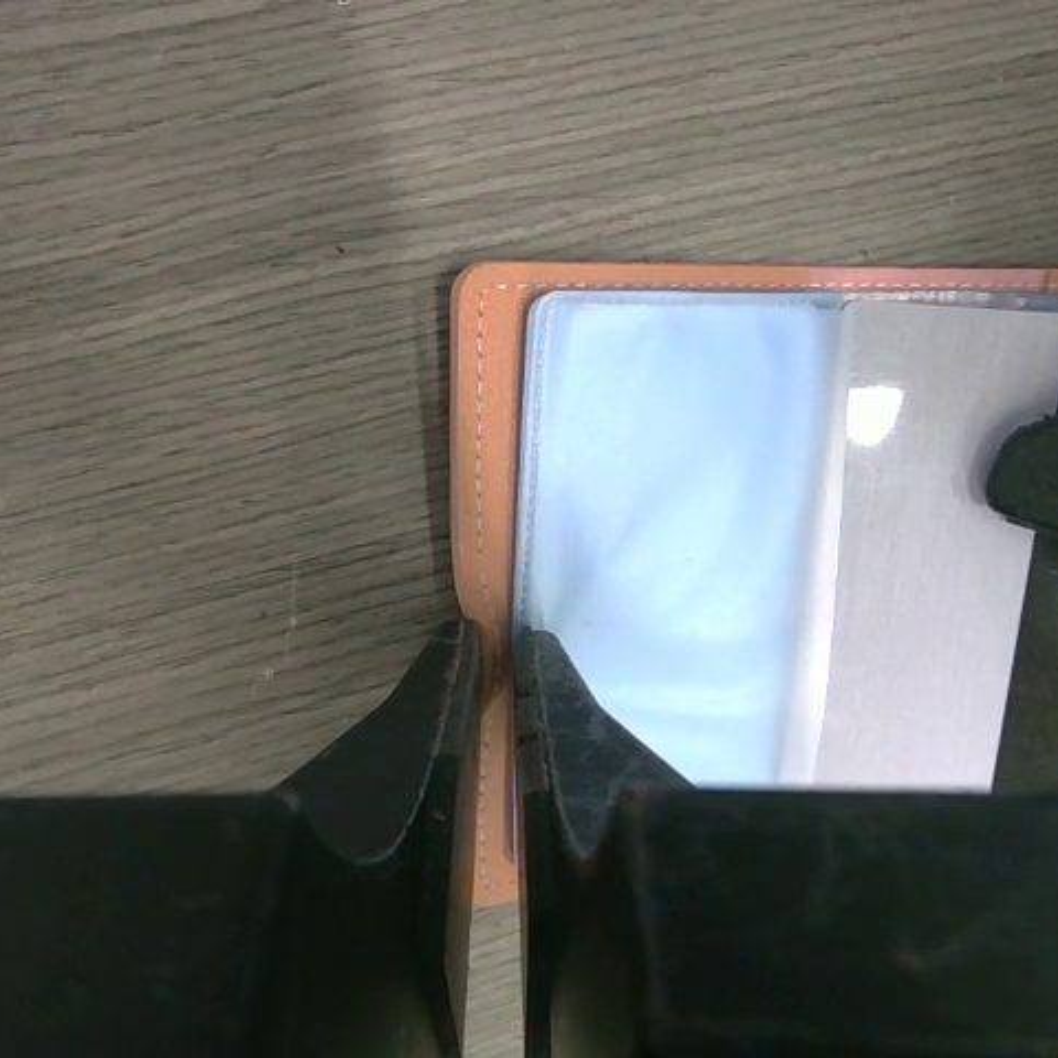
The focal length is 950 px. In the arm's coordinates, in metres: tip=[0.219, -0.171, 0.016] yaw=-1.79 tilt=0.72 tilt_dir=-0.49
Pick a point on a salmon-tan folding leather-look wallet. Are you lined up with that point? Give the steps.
Salmon-tan folding leather-look wallet: at (589, 342)
Spot straight below the gripper: (481, 638)
Offset right in the image ≈ 0.016 m
Offset up in the image ≈ 0.047 m
Image right, in the arm's axes = (cos(yaw), sin(yaw)) = (cos(-1.79), sin(-1.79)) = (-0.217, -0.976)
Image up, in the arm's axes = (-sin(yaw), cos(yaw)) = (0.976, -0.217)
Move = offset right * image right + offset up * image up = 0.016 * (-0.217, -0.976) + 0.047 * (0.976, -0.217) = (0.042, -0.026) m
Target = tip + move = (0.219, -0.171) + (0.042, -0.026) = (0.261, -0.197) m
Length of the move = sqrt(0.042^2 + (-0.026)^2) = 0.049 m
Lined up (within 0.02 m)? 0.049 >= 0.02, so no
